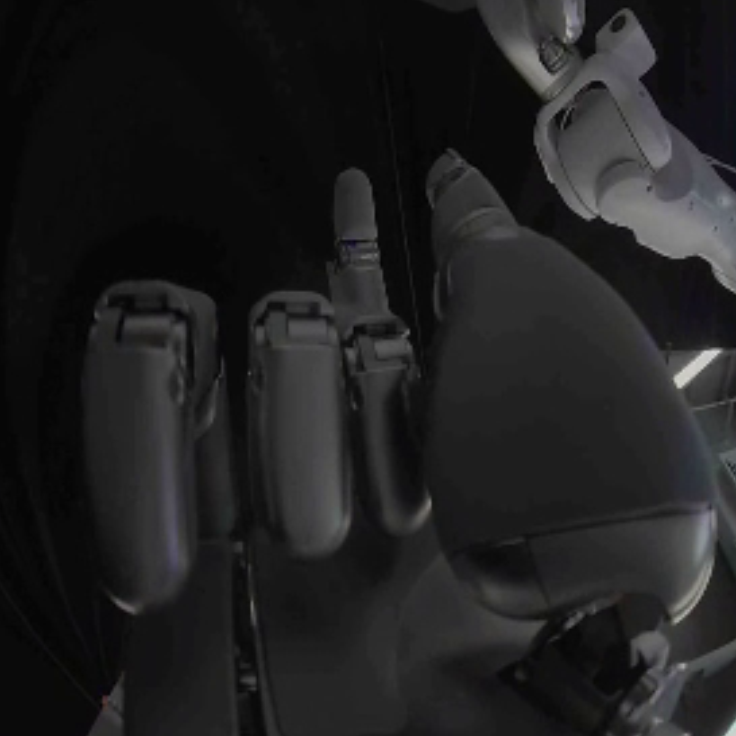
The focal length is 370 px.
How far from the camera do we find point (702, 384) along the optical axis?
2.18 metres

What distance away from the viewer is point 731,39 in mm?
587

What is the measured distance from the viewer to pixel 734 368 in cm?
206.0

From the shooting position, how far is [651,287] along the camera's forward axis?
41.71 inches
